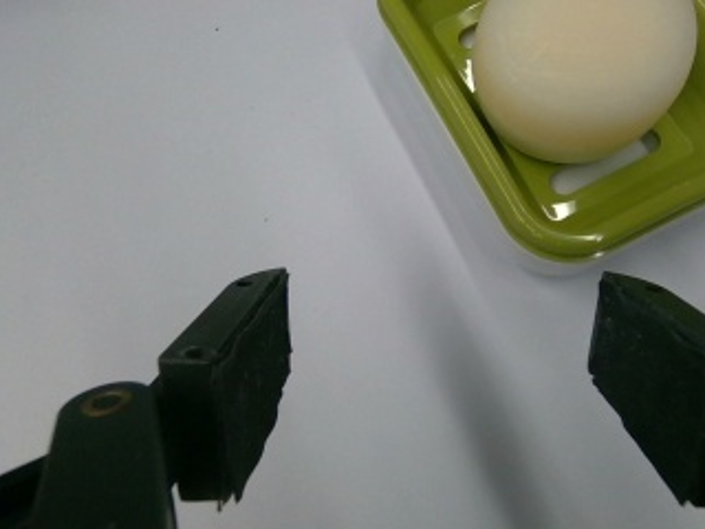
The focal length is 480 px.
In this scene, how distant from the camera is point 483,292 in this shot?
167mm

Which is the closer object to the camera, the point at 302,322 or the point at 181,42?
the point at 302,322

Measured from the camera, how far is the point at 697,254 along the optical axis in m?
0.15

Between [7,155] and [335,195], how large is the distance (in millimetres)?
154

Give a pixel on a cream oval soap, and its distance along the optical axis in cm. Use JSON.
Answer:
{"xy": [584, 71], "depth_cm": 13.1}

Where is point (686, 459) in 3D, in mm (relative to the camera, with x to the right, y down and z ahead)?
(49, 29, 66)

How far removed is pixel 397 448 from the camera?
161 mm

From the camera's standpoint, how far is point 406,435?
16.1 cm

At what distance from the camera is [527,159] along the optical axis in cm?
16.4

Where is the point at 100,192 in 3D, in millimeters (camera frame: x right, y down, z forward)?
(-106, -30, 211)

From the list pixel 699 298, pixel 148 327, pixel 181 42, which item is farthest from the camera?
pixel 181 42

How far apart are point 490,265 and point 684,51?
86mm

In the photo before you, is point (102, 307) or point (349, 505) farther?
point (102, 307)

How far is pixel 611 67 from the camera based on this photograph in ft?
0.42

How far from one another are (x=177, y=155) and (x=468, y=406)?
0.15 meters

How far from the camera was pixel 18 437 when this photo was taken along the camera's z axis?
19.2cm

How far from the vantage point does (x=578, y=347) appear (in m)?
0.15

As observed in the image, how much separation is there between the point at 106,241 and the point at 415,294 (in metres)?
0.13
